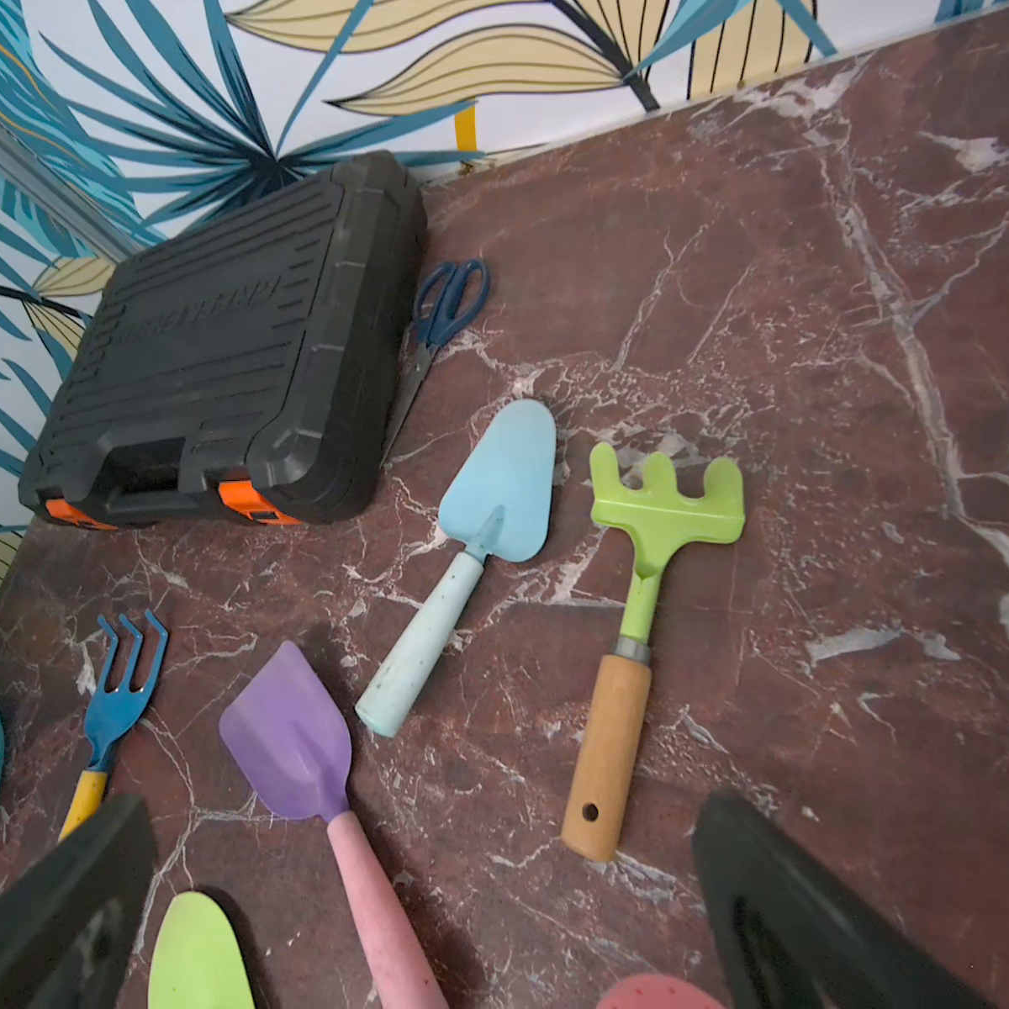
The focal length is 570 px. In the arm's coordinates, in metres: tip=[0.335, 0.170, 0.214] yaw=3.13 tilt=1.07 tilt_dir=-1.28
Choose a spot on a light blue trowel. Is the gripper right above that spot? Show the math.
Light blue trowel: pixel (499, 495)
Where the gripper would land: (641, 843)
Error right in the image ~ -0.049 m
Error up in the image ~ 0.169 m
Image right, in the arm's axes = (cos(yaw), sin(yaw)) = (cos(3.13), sin(3.13)) = (-1.000, 0.012)
Image up, in the arm's axes = (-sin(yaw), cos(yaw)) = (-0.012, -1.000)
Move = error right * image right + error up * image up = -0.049 * (-1.000, 0.012) + 0.169 * (-0.012, -1.000) = (0.047, -0.170) m
Target = tip + move = (0.335, 0.170) + (0.047, -0.170) = (0.382, 0.000) m
Distance to move = sqrt(0.047**2 + (-0.170)**2) = 0.176 m
Lined up (within 0.02 m)? 0.176 >= 0.02, so no
